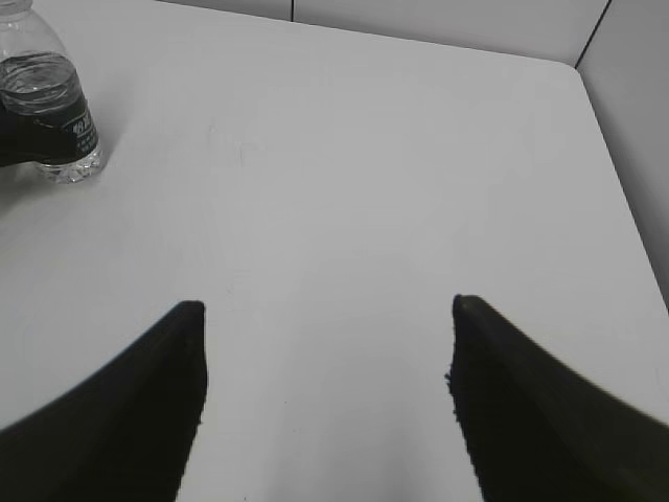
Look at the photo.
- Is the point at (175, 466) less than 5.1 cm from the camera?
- No
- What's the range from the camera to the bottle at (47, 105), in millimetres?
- Looking through the camera, the bottle at (47, 105) is about 402 mm away.
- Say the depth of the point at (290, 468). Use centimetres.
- The point at (290, 468) sits 33.5 cm from the camera.
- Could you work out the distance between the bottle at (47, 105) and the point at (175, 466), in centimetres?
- The actual distance between the bottle at (47, 105) and the point at (175, 466) is close to 38.8 cm.
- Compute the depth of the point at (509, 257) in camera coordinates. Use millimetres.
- From the viewpoint of this photo, the point at (509, 257) is 469 mm away.
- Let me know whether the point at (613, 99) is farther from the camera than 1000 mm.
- No
